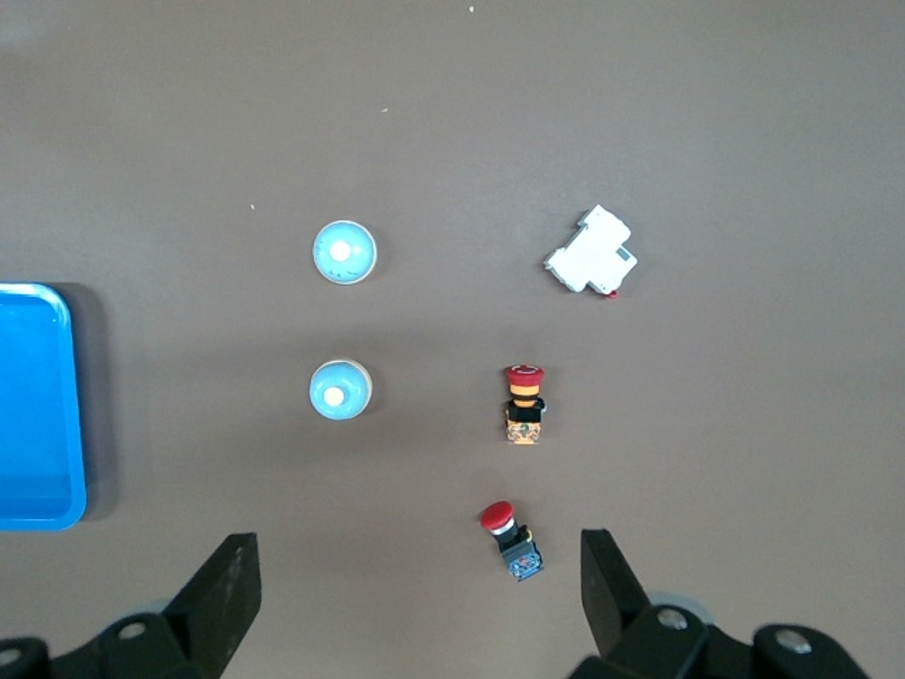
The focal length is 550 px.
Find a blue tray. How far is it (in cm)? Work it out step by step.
Pixel: (43, 467)
Edge pixels: (43, 286), (43, 529)
Apparent span = 529 - 286 = 243 px
Real span ≈ 25.9 cm
Depth = focal length * real span / apparent span = 550 * 25.9 / 243 = 58.6 cm
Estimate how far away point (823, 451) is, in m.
0.579
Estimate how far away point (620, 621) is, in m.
0.114
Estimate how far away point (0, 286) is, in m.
0.541
